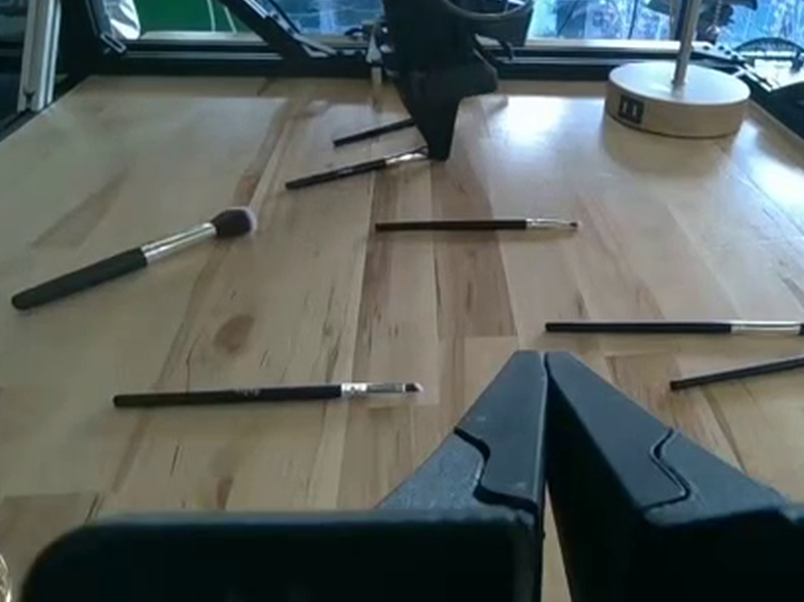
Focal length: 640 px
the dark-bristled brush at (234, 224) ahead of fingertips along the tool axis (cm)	31
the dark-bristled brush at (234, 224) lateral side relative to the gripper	left
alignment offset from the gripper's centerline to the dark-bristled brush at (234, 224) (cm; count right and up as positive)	-18, -7
